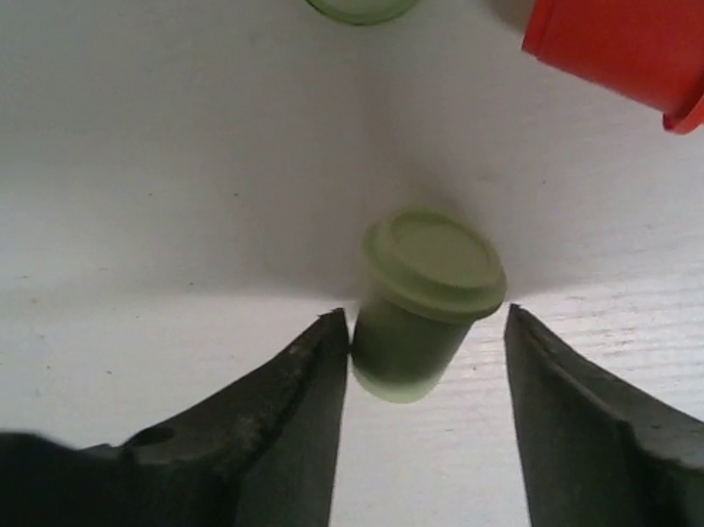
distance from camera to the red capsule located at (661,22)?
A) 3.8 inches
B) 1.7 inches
A

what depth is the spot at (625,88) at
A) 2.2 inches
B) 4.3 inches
B

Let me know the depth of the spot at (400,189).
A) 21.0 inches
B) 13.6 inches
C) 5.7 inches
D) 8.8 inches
C

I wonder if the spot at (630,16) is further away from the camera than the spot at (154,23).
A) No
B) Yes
A

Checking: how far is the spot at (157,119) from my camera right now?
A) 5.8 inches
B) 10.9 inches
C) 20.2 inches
A

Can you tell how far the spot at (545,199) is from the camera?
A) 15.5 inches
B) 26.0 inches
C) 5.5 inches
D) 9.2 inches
C

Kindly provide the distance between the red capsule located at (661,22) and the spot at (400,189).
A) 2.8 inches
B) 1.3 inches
A

